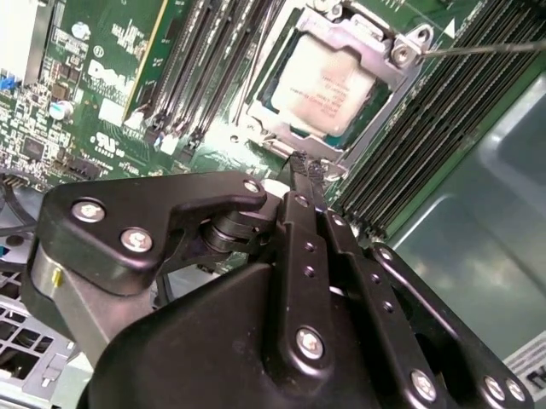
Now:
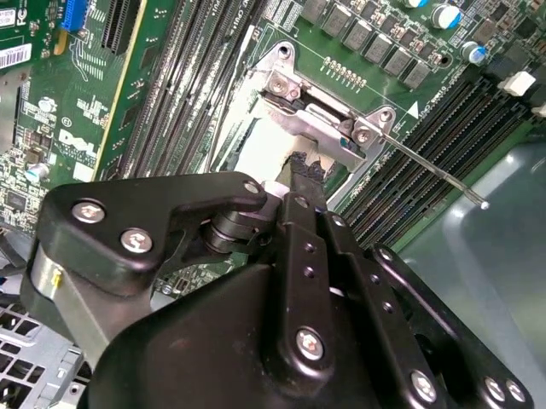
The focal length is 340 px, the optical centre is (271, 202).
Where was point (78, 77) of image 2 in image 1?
[115, 0]
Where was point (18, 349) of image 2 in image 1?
[23, 318]
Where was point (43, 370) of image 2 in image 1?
[51, 340]
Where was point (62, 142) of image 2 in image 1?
[91, 76]
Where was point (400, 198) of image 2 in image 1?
[435, 127]
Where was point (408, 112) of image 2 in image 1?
[444, 31]
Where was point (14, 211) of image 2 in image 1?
[29, 162]
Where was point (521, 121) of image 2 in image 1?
out of view
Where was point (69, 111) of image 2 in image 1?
[103, 38]
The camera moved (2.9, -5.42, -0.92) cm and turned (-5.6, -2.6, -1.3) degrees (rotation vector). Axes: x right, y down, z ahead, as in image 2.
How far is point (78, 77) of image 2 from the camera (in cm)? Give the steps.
Match in image 1: (115, 0)
Lens distortion: small
Without the rotation = (115, 0) rotated by (5.6, 2.6, 1.3) degrees = (129, -47)
Disparity in y = -47 - 77 = -124 px
Pixels from centre = -47 - 202 = -249 px
Depth = (focal length × move down - pixels from centre × move ahead) / disparity = (340 × (-5.42) - (-249) × (-0.92)) / (-124) = (-1842.8 - 229.08) / (-124) = -2071.88 / (-124) = 16.7 cm
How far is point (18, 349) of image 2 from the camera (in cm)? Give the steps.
Match in image 1: (23, 318)
Lens distortion: small
Without the rotation = (23, 318) rotated by (5.6, 2.6, 1.3) degrees = (50, 274)
Disparity in y = 274 - 349 = -75 px
Pixels from centre = 274 - 202 = 72 px
Depth = (focal length × move down - pixels from centre × move ahead) / disparity = (340 × (-5.42) - 72 × (-0.92)) / (-75) = (-1842.8 - (-66.24)) / (-75) = -1776.56 / (-75) = 23.7 cm
